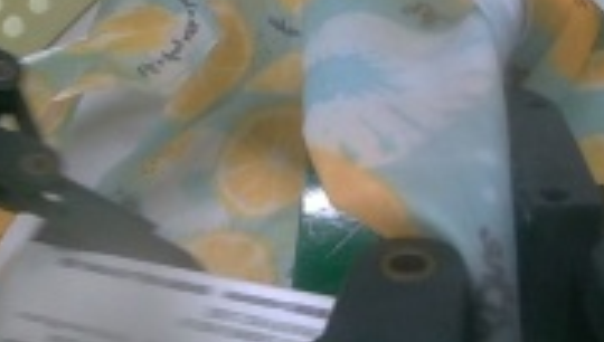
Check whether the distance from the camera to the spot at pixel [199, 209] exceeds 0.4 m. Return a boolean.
False
